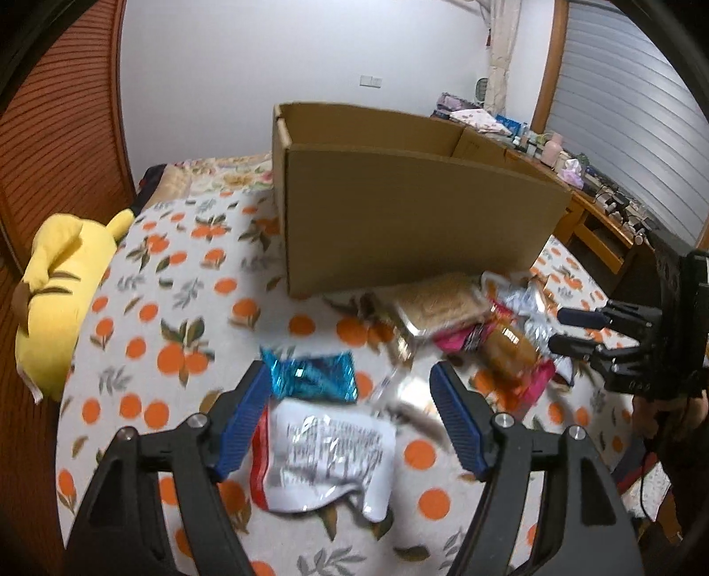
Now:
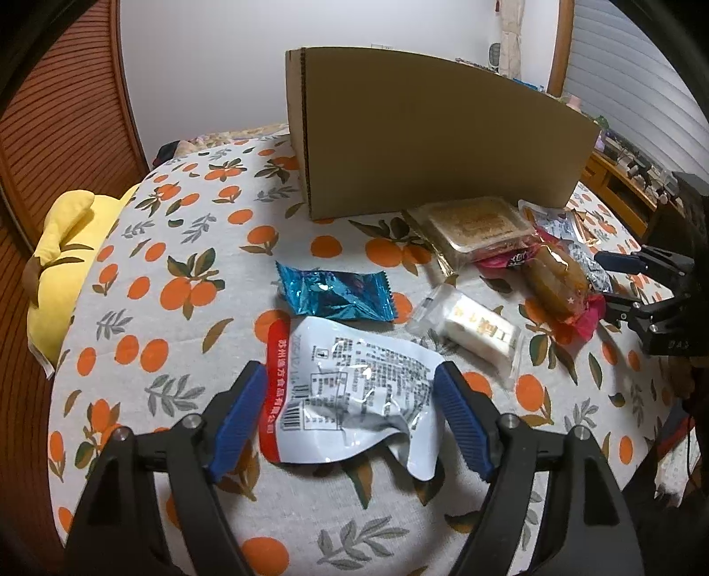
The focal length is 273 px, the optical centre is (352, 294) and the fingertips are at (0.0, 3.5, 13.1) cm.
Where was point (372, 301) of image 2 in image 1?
[338, 382]
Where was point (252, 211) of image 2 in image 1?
[236, 280]
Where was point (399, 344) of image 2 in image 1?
[358, 418]
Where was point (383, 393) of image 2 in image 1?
[342, 461]
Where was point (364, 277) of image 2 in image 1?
[333, 359]
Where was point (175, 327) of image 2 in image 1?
[173, 392]
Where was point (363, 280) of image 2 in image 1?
[332, 362]
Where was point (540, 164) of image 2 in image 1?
[507, 235]
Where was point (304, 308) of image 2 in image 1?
[282, 390]
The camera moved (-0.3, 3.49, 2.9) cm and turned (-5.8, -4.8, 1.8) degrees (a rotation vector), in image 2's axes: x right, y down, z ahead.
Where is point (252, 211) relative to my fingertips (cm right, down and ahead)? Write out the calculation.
Match in image 1: (236, 280)
Lens distortion: too large to triangulate
Depth ~ 20.4 cm
Right of the camera ~ -8.1 cm
Down from the camera ~ -6.7 cm
From the fingertips = (right, down, depth) - fingertips = (-8.1, -6.7, 20.4) - (0.0, 3.5, 13.1) = (-8.1, -10.2, 7.3) cm
Between the fingers? no
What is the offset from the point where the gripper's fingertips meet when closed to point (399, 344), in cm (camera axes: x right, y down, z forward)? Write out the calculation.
Match in image 1: (358, 418)
Lens distortion: too large to triangulate
Depth ~ 12.4 cm
Right of the camera = (x - centre x) * depth / focal length = (399 - 352) * 12.4 / 273 = 2.1 cm
Down from the camera = (y - centre y) * depth / focal length = (344 - 294) * 12.4 / 273 = 2.3 cm
From the fingertips = (right, down, depth) - fingertips = (2.1, 2.3, 12.4) - (0.0, 3.5, 13.1) = (2.1, -1.2, -0.7) cm
Between the fingers? maybe
